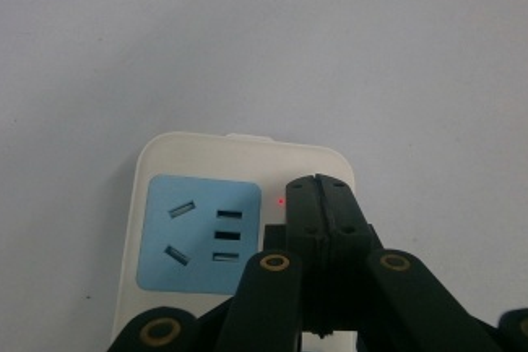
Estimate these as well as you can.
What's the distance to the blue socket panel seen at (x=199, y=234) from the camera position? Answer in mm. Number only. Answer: 107
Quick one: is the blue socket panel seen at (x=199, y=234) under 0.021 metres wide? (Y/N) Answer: N
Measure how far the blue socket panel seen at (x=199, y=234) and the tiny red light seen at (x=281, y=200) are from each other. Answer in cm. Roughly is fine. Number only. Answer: 3
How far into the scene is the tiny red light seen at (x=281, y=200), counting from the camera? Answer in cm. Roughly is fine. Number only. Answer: 11
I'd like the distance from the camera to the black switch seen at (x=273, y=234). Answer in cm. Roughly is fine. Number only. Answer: 9
